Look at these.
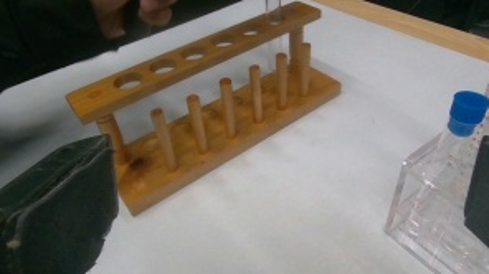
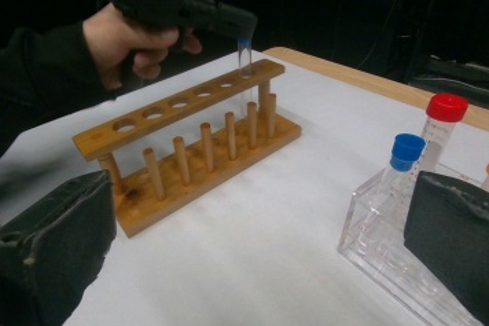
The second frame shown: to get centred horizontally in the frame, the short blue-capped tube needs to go left.
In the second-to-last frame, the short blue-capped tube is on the right.
